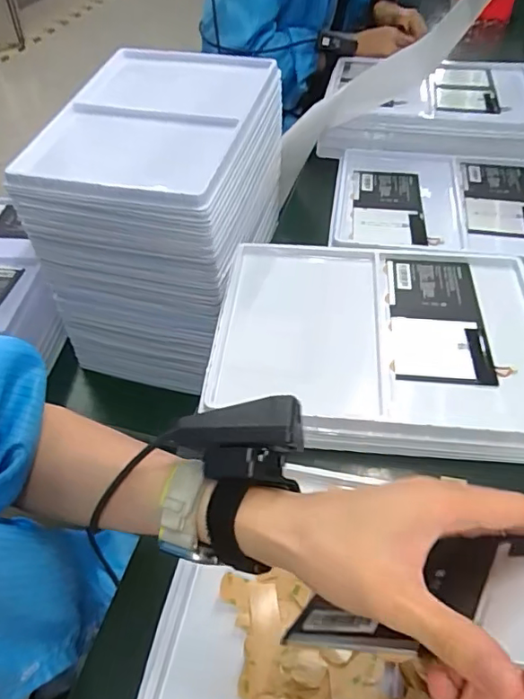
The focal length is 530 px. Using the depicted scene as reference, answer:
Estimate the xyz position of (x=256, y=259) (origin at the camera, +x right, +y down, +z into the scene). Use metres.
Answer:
(-0.007, -0.106, 0.623)

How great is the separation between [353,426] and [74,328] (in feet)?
1.605

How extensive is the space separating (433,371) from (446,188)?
1.339 feet

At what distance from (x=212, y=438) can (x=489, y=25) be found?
1292mm

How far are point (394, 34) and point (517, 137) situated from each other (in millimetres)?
303

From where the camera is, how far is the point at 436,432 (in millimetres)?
451

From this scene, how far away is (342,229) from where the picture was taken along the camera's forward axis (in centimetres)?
67.9

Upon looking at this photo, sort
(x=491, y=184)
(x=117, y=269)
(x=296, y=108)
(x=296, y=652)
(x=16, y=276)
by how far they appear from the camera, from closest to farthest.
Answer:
1. (x=296, y=652)
2. (x=117, y=269)
3. (x=491, y=184)
4. (x=16, y=276)
5. (x=296, y=108)

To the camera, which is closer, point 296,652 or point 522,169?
point 296,652

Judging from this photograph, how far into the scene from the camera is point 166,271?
0.632m

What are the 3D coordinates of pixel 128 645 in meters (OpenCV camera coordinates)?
(-0.099, 0.219, 0.394)

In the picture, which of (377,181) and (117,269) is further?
(377,181)

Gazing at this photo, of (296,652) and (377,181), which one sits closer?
(296,652)

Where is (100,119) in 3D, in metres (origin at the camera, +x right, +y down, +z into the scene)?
(-0.206, -0.293, 0.674)

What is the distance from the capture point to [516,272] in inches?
22.69

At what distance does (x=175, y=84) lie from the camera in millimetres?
794

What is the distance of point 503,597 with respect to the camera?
0.804 ft

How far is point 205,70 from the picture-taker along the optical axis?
0.765 m

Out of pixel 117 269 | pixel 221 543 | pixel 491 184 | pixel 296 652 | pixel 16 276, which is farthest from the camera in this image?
pixel 16 276

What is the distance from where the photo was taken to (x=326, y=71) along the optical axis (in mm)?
961

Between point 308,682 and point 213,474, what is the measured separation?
16.0 cm

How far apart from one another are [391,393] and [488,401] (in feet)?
0.279

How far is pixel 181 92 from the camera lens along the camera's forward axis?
2.614 ft
